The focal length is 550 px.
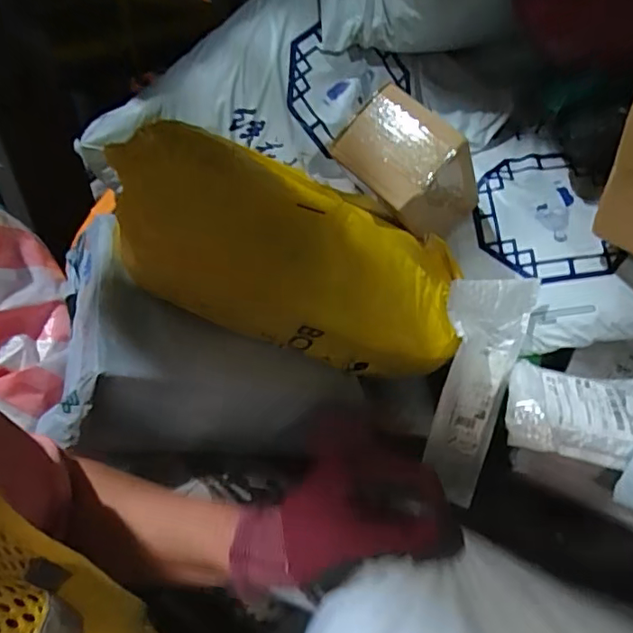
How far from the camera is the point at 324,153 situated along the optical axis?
69.0cm

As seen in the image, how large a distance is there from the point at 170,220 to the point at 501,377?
1.324 ft

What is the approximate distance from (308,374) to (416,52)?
43.5 cm

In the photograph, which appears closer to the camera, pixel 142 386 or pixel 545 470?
pixel 142 386

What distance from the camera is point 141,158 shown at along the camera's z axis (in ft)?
1.57

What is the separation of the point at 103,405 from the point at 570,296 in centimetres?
51.1

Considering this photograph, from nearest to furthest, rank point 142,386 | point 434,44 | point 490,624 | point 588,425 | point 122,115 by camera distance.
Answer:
point 490,624 < point 142,386 < point 588,425 < point 122,115 < point 434,44

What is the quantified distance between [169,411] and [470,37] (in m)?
0.58

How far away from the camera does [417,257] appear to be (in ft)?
1.91

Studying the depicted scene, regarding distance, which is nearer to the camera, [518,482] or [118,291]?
[118,291]

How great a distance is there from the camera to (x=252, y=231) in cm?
51.8

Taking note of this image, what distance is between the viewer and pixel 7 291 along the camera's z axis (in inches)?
24.89

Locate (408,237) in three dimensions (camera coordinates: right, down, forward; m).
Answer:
(0.098, -0.084, 0.582)

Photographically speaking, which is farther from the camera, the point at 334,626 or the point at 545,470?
the point at 545,470

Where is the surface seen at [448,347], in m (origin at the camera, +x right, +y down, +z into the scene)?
(0.147, 0.035, 0.611)

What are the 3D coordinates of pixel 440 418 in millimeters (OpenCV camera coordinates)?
(141, 116, 623)

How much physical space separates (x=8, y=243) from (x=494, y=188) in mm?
590

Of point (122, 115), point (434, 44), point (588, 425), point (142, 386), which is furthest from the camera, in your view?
point (434, 44)

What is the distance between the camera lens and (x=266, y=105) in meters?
0.66

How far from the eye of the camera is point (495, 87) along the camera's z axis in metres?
0.78

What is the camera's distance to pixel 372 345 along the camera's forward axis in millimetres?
586

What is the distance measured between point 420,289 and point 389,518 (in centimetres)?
33.0

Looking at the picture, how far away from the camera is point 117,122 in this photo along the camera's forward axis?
639 mm
